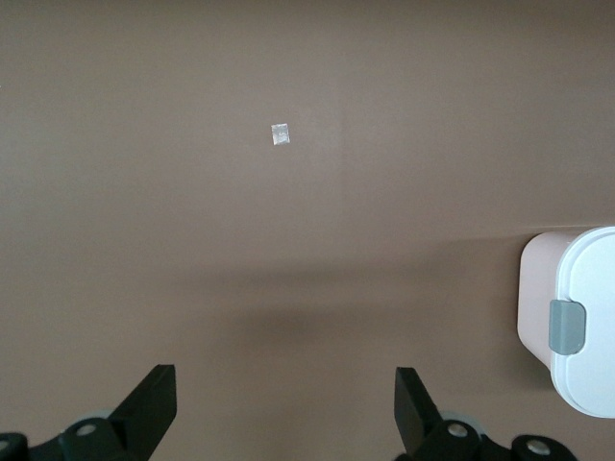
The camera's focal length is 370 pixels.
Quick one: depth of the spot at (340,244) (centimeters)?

54.0 cm

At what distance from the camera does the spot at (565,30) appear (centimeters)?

49.1 cm

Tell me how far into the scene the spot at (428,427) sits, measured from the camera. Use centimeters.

11.3 cm

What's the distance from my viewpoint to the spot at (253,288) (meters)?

0.557 m

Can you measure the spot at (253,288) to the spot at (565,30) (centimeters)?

55.6 cm

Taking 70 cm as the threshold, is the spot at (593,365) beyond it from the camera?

No

